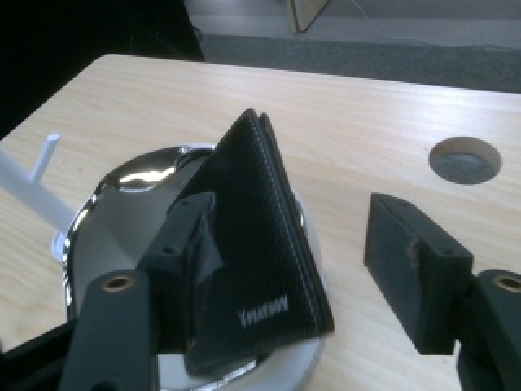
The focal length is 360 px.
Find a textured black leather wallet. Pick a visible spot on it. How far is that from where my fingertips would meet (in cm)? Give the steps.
Where the fingertips would meet: pixel (286, 215), depth: about 11.2 cm
Textured black leather wallet: pixel (262, 310), depth: about 13.9 cm
Forward = object depth - fingertip depth = 13.9 - 11.2 = 2.7 cm
Right of the fingertips: about -0.7 cm
Down from the fingertips: about 3.9 cm
Total distance = sqrt(forward^2 + right^2 + down^2) = sqrt(2.7^2 + (-0.7)^2 + 3.9^2) = 4.8 cm
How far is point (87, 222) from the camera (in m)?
0.17
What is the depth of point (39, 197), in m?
0.28
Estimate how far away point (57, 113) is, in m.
0.47
